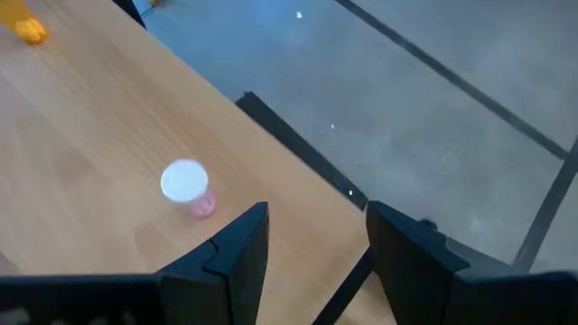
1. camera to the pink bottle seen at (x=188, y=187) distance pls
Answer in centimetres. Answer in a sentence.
The depth of the pink bottle seen at (x=188, y=187) is 16.9 cm.
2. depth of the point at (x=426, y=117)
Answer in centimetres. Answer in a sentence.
Seen from the camera, the point at (x=426, y=117) lies at a depth of 146.3 cm.
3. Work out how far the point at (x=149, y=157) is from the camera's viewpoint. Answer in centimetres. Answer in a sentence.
From the viewpoint of this photo, the point at (x=149, y=157) is 23.7 cm away.
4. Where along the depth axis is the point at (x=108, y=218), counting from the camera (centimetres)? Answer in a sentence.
Relative to the camera, the point at (x=108, y=218) sits at a depth of 21.7 cm.
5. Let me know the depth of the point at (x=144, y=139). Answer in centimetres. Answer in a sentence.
The distance between the lens and the point at (x=144, y=139) is 24.2 cm.
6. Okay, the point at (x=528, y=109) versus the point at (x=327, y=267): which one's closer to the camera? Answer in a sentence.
Measured from the camera, the closer of the point at (x=528, y=109) and the point at (x=327, y=267) is the point at (x=327, y=267).
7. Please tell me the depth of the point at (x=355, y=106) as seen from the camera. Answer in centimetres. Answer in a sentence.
The point at (x=355, y=106) appears at a camera distance of 144.2 cm.
